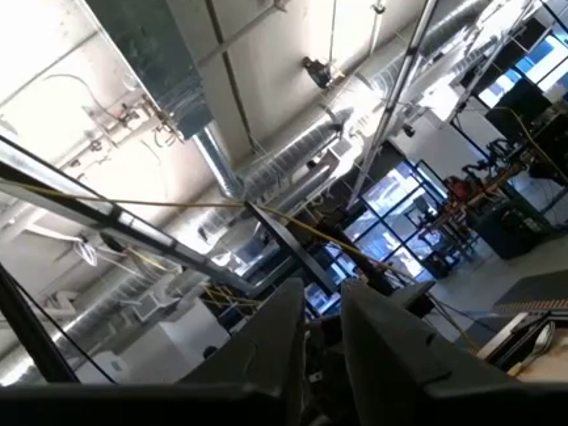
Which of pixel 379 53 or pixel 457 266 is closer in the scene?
pixel 379 53

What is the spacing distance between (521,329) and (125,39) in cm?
184.5

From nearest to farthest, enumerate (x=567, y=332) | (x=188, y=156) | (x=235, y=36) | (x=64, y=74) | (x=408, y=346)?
(x=408, y=346)
(x=567, y=332)
(x=64, y=74)
(x=235, y=36)
(x=188, y=156)

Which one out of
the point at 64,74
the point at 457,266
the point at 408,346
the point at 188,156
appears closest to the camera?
the point at 408,346

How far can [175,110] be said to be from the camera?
247.5 cm

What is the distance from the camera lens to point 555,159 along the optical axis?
3.82 m

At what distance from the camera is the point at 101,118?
2.73 meters

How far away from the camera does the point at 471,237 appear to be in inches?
189.07

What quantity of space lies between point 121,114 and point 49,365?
230.6 cm

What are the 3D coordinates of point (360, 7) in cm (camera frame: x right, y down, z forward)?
(65.3, -176.2, 365.9)

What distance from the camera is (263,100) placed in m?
3.87

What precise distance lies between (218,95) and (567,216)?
3417 millimetres

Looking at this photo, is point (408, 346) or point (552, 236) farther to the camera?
point (552, 236)

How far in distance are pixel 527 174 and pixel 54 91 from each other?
13.621ft

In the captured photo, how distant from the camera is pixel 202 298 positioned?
5.25 metres

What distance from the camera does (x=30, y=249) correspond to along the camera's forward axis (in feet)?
10.87

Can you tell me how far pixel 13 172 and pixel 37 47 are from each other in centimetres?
73.7

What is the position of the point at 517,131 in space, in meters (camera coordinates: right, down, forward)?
(2.170, -0.754, 3.926)

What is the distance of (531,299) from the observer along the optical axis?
10.352 feet

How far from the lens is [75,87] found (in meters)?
2.43

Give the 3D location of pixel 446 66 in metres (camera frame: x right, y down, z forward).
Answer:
(1.867, -1.683, 4.879)

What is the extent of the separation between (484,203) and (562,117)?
1.23m

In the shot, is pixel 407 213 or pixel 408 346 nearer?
pixel 408 346
